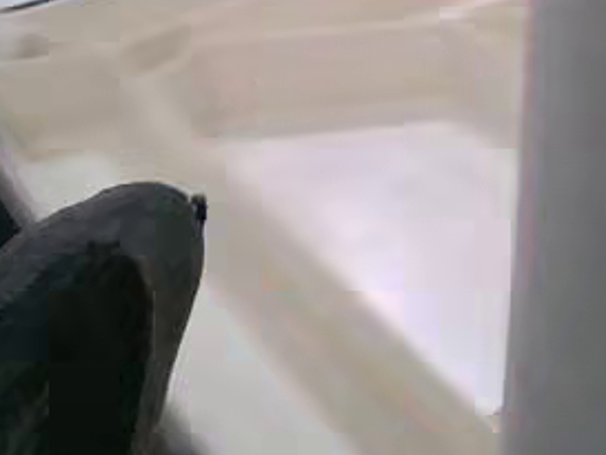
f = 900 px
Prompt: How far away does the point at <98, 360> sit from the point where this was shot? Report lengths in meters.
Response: 0.077

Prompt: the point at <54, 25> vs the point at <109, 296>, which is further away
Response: point at <54, 25>

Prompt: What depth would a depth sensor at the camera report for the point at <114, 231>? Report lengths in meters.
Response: 0.084

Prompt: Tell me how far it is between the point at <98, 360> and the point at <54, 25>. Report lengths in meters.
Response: 0.282

